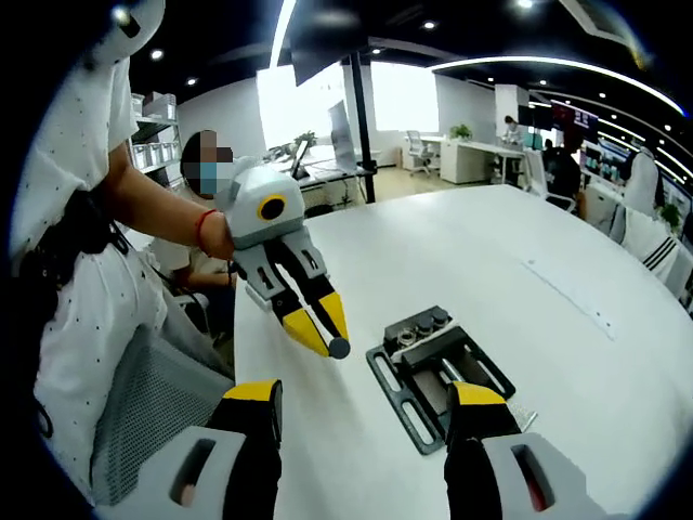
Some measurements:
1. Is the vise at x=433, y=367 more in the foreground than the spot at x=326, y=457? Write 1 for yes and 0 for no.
0
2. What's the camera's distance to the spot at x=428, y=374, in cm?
23 cm
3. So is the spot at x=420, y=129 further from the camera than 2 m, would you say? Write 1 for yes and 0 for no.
1
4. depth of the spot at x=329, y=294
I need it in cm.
21 cm
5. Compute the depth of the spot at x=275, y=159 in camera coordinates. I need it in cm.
278 cm
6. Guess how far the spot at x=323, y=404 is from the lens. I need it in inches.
9 in
